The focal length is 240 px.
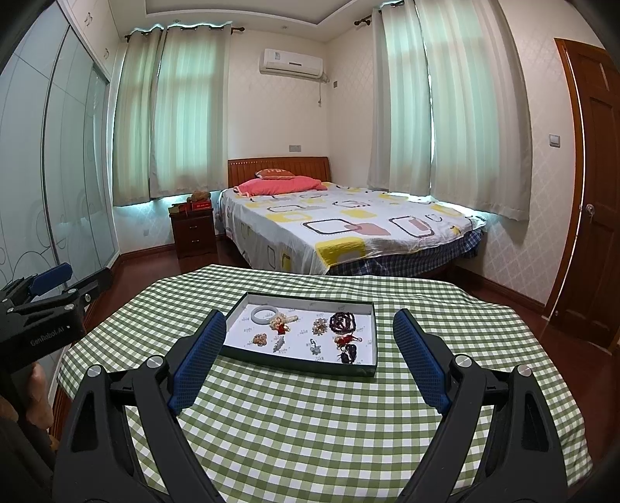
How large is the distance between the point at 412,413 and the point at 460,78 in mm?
2100

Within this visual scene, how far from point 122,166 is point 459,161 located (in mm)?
3176

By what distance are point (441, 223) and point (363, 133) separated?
5.409ft

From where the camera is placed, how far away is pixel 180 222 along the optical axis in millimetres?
2116

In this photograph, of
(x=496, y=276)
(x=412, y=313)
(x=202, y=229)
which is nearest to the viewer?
(x=412, y=313)

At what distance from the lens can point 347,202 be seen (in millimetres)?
1774

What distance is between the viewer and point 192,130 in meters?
2.152

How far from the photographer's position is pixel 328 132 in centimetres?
301.8

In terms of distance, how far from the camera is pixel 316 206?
1633 millimetres

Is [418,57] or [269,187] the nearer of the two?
[418,57]

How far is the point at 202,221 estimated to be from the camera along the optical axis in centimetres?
222.5

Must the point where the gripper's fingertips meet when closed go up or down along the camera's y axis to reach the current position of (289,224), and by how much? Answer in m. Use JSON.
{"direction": "up", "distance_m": 0.155}

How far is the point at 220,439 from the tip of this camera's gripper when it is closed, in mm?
309

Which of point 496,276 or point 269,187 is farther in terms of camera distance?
point 269,187

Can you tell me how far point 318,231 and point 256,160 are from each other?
2034 millimetres

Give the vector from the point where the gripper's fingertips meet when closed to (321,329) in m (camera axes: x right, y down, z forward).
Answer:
(0.025, 0.142, 0.387)

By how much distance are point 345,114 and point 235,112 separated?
1.355 meters

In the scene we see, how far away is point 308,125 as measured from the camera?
9.498 feet

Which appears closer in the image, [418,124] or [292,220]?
[292,220]

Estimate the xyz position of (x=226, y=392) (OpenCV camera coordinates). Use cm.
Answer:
(-14.7, 25.1, 34.6)

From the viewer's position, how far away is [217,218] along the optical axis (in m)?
2.562

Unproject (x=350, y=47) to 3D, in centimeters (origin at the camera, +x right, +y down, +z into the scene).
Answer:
(51.2, -257.6, 219.2)

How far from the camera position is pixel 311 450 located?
250 millimetres

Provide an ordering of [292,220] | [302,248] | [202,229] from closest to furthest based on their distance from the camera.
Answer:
[302,248], [292,220], [202,229]

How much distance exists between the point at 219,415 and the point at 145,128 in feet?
8.861

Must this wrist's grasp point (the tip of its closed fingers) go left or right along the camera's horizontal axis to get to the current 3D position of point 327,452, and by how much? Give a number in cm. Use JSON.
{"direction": "right", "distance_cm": 2.3}

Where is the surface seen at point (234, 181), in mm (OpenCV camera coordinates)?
(-872, -788, 2576)
